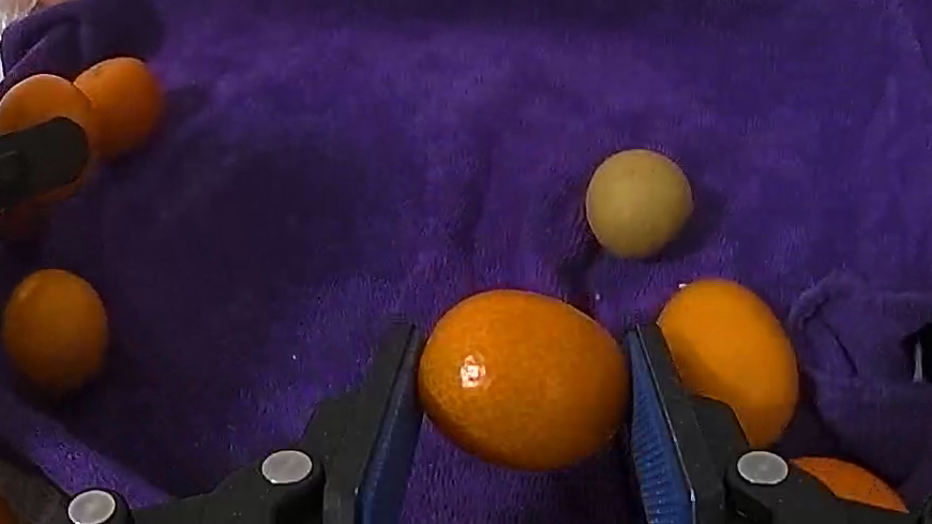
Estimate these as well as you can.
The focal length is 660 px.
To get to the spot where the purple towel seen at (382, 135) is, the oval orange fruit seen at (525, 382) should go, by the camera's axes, 46 millimetres to the left, 45 millimetres up and 108 millimetres forward.
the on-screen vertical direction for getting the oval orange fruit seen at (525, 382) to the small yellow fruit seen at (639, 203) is up
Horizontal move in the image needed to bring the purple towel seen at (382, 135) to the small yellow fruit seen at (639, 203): right.
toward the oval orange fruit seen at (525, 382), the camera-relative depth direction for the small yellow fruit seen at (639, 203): closer
